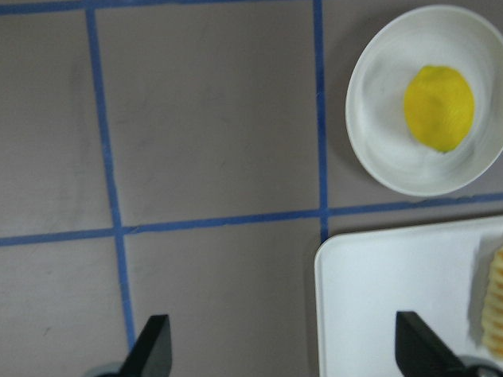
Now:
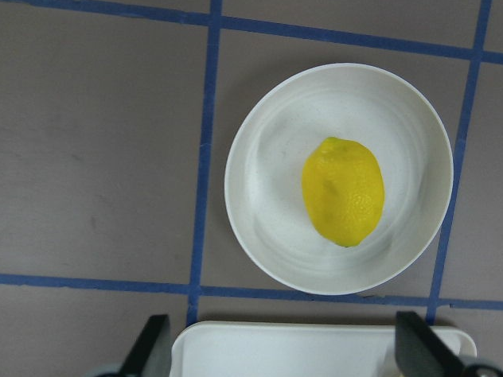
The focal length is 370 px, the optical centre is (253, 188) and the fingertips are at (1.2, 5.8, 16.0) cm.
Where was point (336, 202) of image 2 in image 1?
[441, 112]
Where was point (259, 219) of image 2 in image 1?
[369, 145]
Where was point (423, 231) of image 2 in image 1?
[500, 134]
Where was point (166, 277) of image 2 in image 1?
[301, 205]
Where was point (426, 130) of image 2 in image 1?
[491, 54]
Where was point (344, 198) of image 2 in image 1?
[447, 108]
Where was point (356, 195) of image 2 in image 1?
[456, 104]
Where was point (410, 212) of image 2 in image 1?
[485, 122]
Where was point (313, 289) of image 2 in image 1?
[424, 192]
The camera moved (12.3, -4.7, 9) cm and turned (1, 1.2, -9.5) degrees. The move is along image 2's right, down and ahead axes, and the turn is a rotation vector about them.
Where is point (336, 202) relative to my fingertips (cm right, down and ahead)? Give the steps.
Match in image 1: (441, 112)
Lens distortion: small
Corrected for the turn = (441, 112) rotated by (-1, -1.2, 9.5) degrees = (440, 150)
Disparity in x = 440 - 336 = 104 px
Pixels from centre = 440 - 253 = 187 px
Depth = (focal length * move right - pixels from centre * move ahead) / disparity = (370 * 12.3 - 187 * 9) / 104 = (4551 - 1683) / 104 = 2868 / 104 = 27.6 cm
Right of the camera = (x - centre x) * depth / focal length = (336 - 253) * 27.6 / 370 = 6.2 cm
Down from the camera = (y - centre y) * depth / focal length = (202 - 188) * 27.6 / 370 = 1.0 cm
Offset = (right, down, depth) - fingertips = (6.2, 1.0, 27.6) - (1.2, 5.8, 16.0) = (5.0, -4.8, 11.6) cm
If I closed now, would that point be between the fingertips? no
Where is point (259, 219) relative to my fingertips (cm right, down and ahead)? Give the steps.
Match in image 1: (369, 145)
Lens distortion: small
Corrected for the turn = (369, 145) rotated by (-1, -1.2, 9.5) degrees = (365, 171)
Disparity in x = 365 - 259 = 106 px
Pixels from centre = 365 - 253 = 112 px
Depth = (focal length * move right - pixels from centre * move ahead) / disparity = (370 * 12.3 - 112 * 9) / 106 = (4551 - 1008) / 106 = 3543 / 106 = 33.4 cm
Right of the camera = (x - centre x) * depth / focal length = (259 - 253) * 33.4 / 370 = 0.5 cm
Down from the camera = (y - centre y) * depth / focal length = (219 - 188) * 33.4 / 370 = 2.8 cm
Offset = (right, down, depth) - fingertips = (0.5, 2.8, 33.4) - (1.2, 5.8, 16.0) = (-0.7, -3.0, 17.4) cm
If I closed now, would that point be between the fingertips? no
